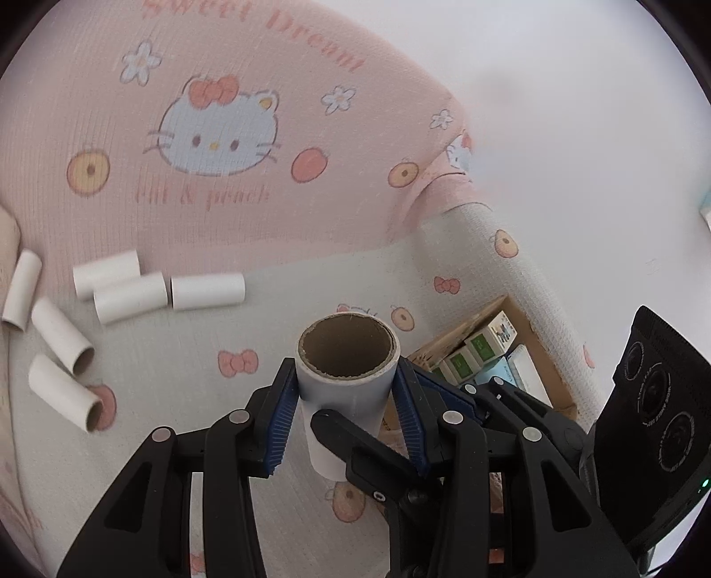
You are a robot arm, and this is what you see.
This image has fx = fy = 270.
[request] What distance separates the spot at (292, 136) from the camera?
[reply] Estimated at 37.0 cm.
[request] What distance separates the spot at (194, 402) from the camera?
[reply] Estimated at 25.8 cm.
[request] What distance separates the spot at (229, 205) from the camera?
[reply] Estimated at 38.3 cm.
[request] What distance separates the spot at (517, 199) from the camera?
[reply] Estimated at 49.8 cm.
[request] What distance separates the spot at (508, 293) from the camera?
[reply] Estimated at 39.6 cm.
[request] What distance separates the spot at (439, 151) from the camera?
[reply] Estimated at 50.4 cm.
